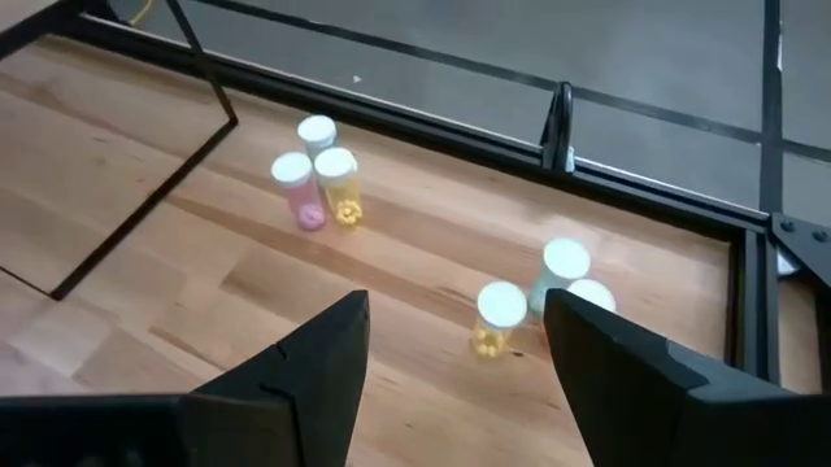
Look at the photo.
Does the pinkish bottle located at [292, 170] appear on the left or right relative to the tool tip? The pinkish bottle located at [292, 170] lies to the gripper's left.
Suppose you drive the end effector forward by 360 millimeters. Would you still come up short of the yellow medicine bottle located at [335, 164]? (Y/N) N
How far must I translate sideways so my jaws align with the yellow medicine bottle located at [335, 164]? With respect to the gripper tips, the lateral displacement of the yellow medicine bottle located at [335, 164] is 69 millimeters to the left.
